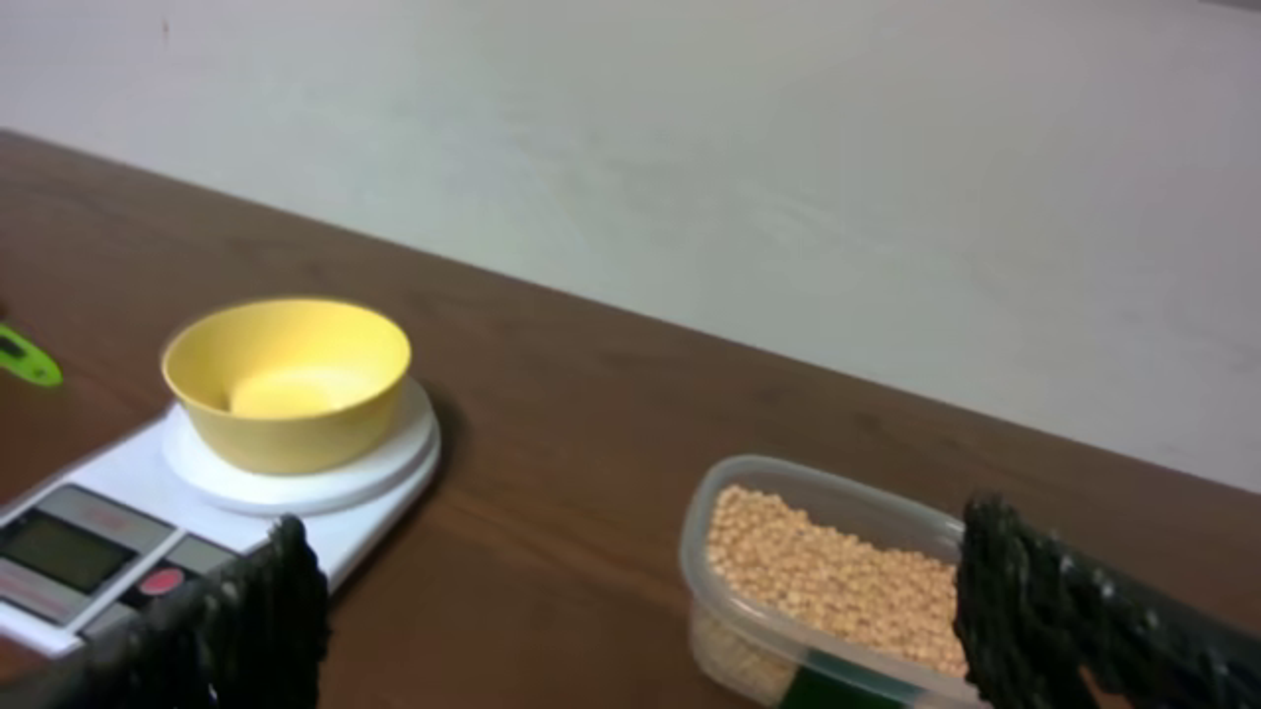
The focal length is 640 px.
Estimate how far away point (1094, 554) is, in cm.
43.5
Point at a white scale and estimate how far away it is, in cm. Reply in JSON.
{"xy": [150, 513], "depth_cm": 30.7}
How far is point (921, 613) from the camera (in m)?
0.303
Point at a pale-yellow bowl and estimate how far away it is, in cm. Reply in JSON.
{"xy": [282, 367], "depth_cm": 38.0}
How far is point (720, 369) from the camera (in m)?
0.573
